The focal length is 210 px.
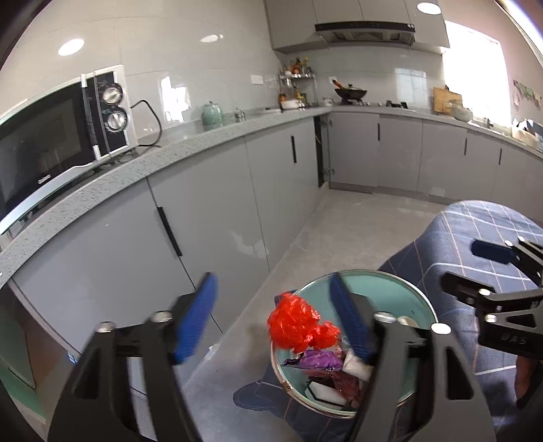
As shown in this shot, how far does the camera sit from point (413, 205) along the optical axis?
1.528 meters

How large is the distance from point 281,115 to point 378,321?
94.5 cm

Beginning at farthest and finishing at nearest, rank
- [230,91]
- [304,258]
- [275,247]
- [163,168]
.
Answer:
[230,91], [304,258], [275,247], [163,168]

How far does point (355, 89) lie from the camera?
1.499 m

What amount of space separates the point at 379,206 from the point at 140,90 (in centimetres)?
187.1

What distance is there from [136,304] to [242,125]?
2.044 ft

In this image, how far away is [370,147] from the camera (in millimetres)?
1577

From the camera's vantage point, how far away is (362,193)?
71.83 inches

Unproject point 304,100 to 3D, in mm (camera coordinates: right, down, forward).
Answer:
(361, -1350, 2004)

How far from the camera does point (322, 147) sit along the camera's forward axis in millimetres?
1824

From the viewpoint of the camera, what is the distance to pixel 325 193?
1882mm

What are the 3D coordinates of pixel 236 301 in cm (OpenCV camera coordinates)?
(-14.7, 32.8, 82.9)

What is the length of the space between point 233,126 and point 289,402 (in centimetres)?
74.5

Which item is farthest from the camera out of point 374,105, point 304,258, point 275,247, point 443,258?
point 374,105

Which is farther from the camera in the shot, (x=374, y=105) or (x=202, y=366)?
(x=374, y=105)

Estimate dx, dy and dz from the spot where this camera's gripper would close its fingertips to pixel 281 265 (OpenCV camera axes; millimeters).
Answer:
(58, 202, 1050)

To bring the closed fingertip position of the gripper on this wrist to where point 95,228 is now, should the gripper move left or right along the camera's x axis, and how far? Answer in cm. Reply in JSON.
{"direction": "left", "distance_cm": 35.3}

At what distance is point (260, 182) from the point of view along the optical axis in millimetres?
839

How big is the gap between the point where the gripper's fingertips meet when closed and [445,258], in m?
0.319

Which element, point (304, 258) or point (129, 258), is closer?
point (129, 258)

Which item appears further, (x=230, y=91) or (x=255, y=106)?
(x=255, y=106)

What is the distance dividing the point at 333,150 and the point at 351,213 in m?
0.606

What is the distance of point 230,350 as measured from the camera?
2.449 ft

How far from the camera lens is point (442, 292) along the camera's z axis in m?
0.215

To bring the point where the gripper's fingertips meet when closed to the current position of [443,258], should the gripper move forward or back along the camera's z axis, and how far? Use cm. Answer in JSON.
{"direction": "forward", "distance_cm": 12.9}

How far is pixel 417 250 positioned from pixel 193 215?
1.821 ft

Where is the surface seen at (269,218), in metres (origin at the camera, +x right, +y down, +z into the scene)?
(-0.007, -0.023, 0.965)
